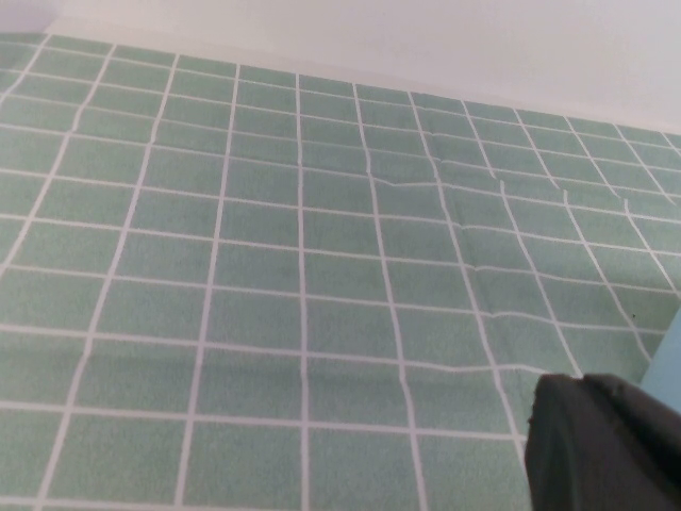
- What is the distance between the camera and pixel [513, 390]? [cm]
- 35.2 cm.
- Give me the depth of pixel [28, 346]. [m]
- 0.315 m.
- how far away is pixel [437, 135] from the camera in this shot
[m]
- 0.588 m.
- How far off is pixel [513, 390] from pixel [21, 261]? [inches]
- 10.9 in.
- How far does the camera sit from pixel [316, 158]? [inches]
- 20.0 in.
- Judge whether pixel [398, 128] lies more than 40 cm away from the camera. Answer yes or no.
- Yes.
